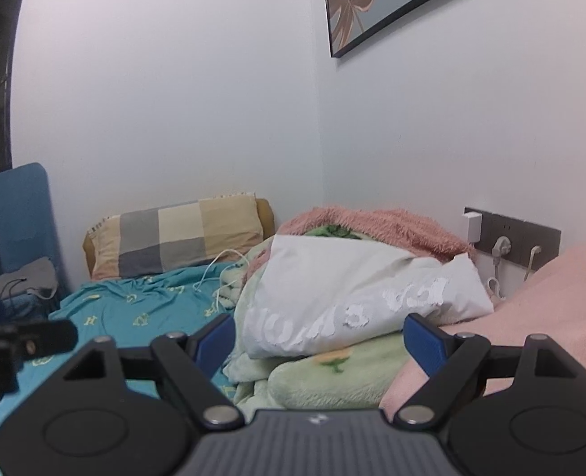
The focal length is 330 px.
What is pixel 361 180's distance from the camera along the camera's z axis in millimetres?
1234

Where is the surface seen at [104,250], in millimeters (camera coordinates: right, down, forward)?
(-768, 49, 1209)

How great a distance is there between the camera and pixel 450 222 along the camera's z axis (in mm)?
780

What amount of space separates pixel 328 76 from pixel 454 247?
1.09 metres

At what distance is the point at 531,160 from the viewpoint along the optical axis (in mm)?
507

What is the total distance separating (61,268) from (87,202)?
37.6 cm

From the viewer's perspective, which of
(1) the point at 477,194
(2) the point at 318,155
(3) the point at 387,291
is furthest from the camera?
(2) the point at 318,155

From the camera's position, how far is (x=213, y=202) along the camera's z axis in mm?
1374

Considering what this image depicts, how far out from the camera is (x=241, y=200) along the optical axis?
4.685 ft

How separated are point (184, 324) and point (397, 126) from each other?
2.700 feet

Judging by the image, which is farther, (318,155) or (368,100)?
(318,155)

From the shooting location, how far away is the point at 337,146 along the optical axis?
4.561 ft

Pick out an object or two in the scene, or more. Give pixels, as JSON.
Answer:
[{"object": "pink blanket", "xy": [584, 320]}]

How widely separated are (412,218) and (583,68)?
450 mm

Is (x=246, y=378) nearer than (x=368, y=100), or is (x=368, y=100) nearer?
(x=246, y=378)

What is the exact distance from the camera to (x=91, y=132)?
4.399ft

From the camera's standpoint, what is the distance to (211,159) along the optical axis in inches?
59.20

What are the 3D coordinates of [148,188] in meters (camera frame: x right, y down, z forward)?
(-0.682, -0.230, 1.456)
